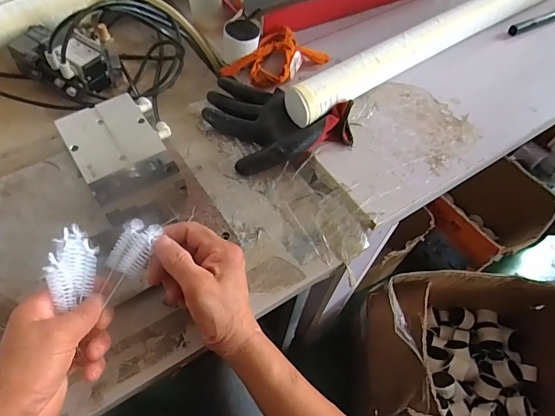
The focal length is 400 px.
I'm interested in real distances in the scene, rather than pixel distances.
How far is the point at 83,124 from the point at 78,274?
0.688 ft

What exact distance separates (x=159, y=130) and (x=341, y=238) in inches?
10.25

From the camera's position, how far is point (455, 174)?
0.526 metres

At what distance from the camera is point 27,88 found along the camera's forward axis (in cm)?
59.4

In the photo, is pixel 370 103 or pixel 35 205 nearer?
pixel 35 205

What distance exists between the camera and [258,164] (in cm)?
51.5

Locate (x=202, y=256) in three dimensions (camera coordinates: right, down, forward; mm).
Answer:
(-70, 46, 370)

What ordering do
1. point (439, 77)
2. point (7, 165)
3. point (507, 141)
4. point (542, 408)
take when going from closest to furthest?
point (7, 165) < point (507, 141) < point (439, 77) < point (542, 408)

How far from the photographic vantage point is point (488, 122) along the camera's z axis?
1.905 ft

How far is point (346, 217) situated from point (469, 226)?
2.274 feet

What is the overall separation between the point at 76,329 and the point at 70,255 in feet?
0.224

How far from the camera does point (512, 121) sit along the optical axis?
0.583 m

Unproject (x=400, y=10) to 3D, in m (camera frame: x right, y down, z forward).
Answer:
(0.204, -0.328, 0.714)

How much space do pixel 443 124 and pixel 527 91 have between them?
153 millimetres

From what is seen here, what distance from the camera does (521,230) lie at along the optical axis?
1.143m

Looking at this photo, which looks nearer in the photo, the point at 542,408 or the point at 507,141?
the point at 507,141

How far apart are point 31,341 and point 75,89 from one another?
381 mm

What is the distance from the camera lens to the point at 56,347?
29.7 cm

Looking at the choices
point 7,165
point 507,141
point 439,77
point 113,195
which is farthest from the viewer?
point 439,77

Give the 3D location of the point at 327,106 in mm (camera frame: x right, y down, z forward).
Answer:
(62, -126, 522)

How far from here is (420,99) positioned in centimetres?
59.8

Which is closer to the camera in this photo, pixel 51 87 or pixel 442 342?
pixel 51 87

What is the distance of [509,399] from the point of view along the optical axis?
93.5 cm
